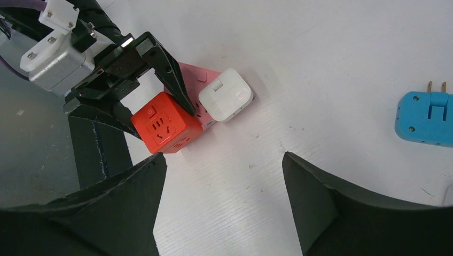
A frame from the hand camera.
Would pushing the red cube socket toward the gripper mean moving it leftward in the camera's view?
No.

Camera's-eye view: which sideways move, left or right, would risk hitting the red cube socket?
Left.

